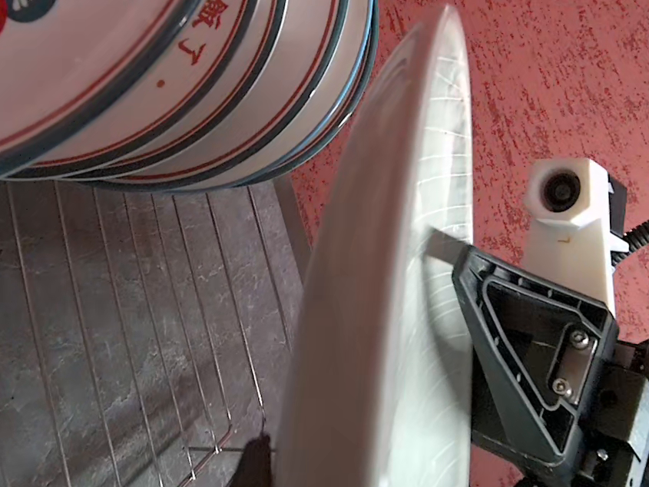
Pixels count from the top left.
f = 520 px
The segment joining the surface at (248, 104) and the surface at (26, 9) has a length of 10.5 centimeters.
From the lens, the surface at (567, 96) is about 68.6 centimeters away.
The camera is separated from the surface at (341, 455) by 6.8 centimeters.
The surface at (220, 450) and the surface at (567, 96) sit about 58.8 centimeters from each other.
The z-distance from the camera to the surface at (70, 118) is 12.0 centimeters.
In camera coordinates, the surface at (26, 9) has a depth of 13.5 centimeters.
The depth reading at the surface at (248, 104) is 22.8 centimeters.
